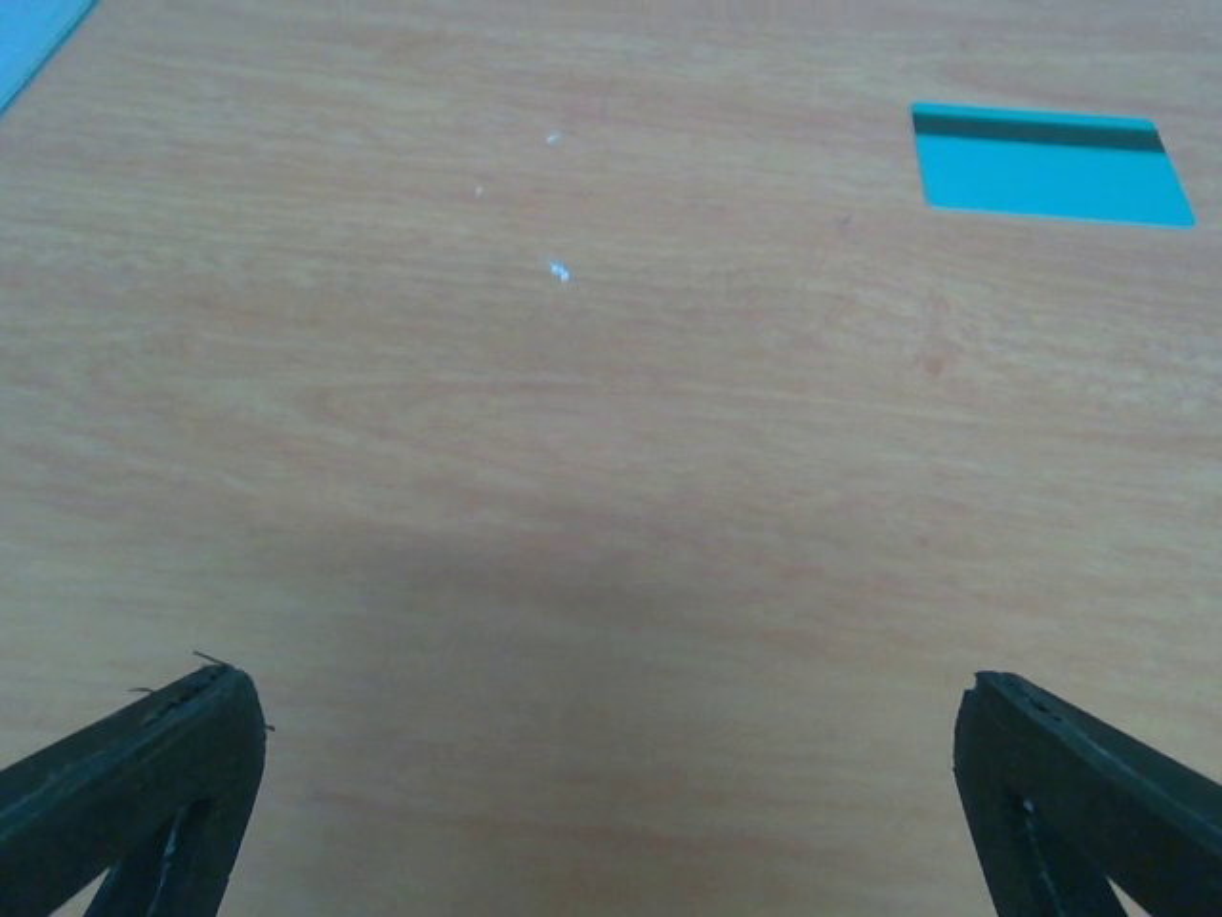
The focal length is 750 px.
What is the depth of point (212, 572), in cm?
17.9
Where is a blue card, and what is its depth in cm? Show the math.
Pixel: (995, 161)
Opposite edges: (919, 154), (1174, 174)
Span in pixels = sqrt((1174 - 919)^2 + (174 - 154)^2) = 256 px
Physical span ≈ 8.9 cm
Distance = focal length * physical span / span in pixels = 750 * 8.9 / 256 = 26.1 cm
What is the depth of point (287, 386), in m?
0.21
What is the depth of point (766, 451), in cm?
19.9
